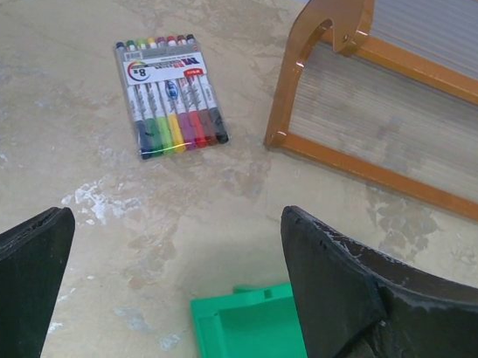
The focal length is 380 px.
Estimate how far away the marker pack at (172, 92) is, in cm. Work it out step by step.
True size ≈ 9.8 cm
Opposite edges: (128, 104), (210, 83)
Apparent size = sqrt((210 - 128)^2 + (104 - 83)^2) = 85 px
Depth = focal length * true size / apparent size = 380 * 9.8 / 85 = 43.8 cm
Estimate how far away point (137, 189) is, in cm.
39.2
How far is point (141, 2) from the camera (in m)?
0.465
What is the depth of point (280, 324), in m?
0.379
